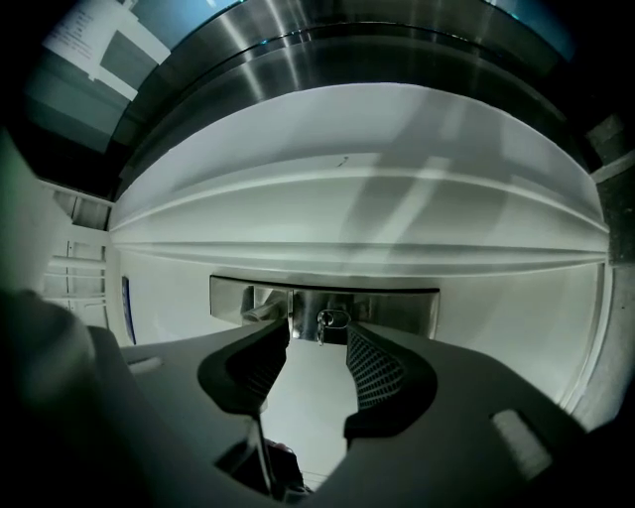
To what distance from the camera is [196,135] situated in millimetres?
233

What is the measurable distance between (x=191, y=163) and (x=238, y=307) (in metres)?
0.288

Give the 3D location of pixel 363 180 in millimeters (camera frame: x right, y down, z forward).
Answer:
(41, -63, 122)

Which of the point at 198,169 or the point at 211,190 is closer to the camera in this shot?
the point at 211,190

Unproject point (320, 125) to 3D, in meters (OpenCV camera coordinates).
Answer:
(0.005, -0.159, 0.157)

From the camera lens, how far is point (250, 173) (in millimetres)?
145

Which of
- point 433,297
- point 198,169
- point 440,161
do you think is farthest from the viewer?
point 198,169

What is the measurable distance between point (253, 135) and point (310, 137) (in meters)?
0.097

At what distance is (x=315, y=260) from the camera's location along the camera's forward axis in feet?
0.484

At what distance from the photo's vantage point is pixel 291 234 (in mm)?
148

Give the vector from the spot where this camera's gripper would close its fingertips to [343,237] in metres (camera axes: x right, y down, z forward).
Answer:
(0.032, -0.066, 0.030)

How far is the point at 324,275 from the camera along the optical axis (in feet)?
0.557

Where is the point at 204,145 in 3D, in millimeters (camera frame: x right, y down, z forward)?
(-219, -207, 215)

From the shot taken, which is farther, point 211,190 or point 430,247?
point 211,190

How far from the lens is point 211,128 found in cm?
22.0

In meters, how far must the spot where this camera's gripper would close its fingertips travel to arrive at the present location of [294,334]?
0.089

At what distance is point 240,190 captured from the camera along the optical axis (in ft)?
0.493

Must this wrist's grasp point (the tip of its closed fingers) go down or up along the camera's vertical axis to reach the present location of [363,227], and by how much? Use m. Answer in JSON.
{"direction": "up", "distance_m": 0.074}

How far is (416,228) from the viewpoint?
119mm

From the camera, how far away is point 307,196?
13.6 centimetres

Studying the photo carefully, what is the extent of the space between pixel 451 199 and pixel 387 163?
2.71 inches

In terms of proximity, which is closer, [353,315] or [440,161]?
[440,161]

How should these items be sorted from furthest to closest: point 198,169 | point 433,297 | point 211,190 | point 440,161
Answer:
point 198,169 → point 211,190 → point 433,297 → point 440,161

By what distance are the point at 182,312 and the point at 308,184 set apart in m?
0.354

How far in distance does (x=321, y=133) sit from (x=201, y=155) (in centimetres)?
23.3

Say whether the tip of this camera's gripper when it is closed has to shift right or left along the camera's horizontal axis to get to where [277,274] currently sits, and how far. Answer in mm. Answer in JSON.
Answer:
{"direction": "left", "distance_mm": 43}

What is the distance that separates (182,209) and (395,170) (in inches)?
11.30
